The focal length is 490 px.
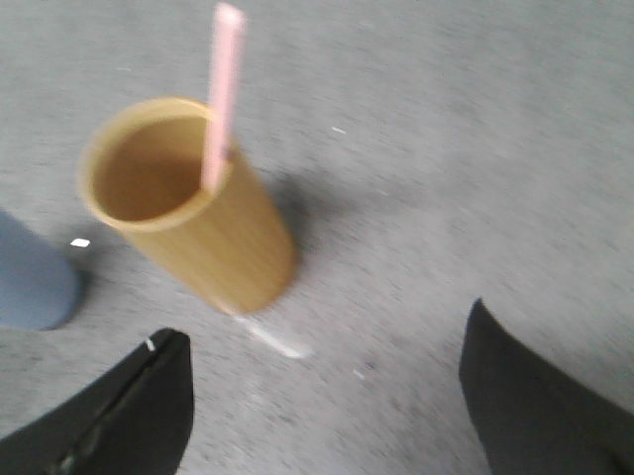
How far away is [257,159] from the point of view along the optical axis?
40.7 cm

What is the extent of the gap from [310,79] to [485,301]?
24.6cm

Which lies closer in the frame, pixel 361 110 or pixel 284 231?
pixel 284 231

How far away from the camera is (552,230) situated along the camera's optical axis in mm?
322

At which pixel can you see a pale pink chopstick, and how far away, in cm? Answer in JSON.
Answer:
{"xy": [222, 95], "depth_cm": 20.6}

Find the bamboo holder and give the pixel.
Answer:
(193,204)

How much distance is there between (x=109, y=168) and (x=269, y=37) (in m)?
0.266

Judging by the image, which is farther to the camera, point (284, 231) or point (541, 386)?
point (284, 231)

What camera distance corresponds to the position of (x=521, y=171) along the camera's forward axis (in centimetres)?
34.7

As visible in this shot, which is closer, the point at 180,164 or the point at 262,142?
the point at 180,164

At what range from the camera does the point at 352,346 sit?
31.6cm

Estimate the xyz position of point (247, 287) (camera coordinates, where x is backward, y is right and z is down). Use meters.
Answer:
(-0.306, -0.042, 0.039)

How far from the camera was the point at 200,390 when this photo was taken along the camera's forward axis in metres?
0.325

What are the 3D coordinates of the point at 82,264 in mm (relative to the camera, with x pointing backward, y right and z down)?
(-398, -187, 31)

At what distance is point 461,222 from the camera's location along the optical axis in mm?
340

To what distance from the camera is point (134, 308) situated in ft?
1.205

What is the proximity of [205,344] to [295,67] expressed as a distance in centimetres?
25.9

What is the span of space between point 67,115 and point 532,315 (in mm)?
455

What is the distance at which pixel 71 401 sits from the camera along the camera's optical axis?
0.270 feet
